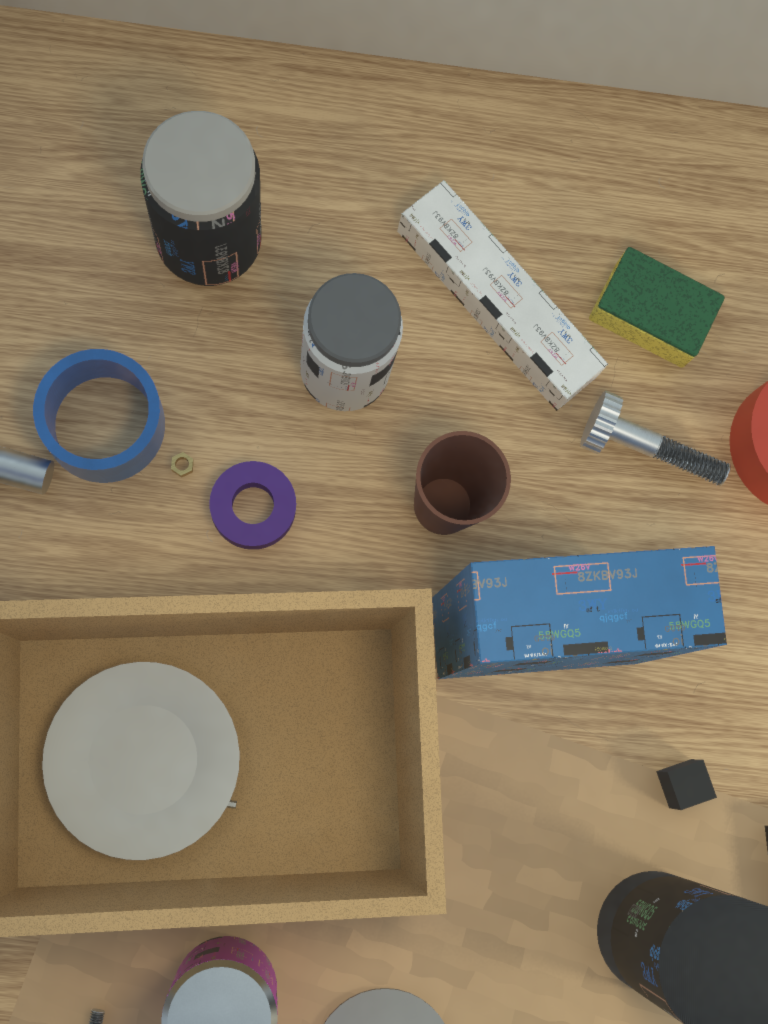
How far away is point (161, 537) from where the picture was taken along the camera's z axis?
3.202 ft

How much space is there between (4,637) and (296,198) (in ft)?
1.372

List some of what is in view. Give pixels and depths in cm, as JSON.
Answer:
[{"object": "jar", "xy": [350, 341], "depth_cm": 88.1}, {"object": "cup", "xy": [460, 482], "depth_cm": 99.5}]

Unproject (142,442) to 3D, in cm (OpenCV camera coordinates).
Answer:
(-17.8, -5.1, 93.9)

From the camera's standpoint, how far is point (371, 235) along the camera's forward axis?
1034 millimetres

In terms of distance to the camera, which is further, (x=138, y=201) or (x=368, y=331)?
(x=138, y=201)

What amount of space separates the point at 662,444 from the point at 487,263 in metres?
0.196

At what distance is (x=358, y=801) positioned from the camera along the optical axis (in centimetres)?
95.0

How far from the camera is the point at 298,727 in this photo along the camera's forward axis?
956 mm

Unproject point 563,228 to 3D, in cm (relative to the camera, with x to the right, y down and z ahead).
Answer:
(14.8, -23.3, 104.9)

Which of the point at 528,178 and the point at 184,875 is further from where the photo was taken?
the point at 528,178

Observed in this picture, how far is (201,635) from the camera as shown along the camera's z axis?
96.2cm

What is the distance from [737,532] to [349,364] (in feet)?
1.157

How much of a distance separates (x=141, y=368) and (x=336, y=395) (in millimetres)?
146

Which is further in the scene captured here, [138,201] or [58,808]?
[138,201]

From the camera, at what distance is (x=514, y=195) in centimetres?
105.1

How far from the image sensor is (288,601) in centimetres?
80.5

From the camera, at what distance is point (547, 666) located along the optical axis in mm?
899
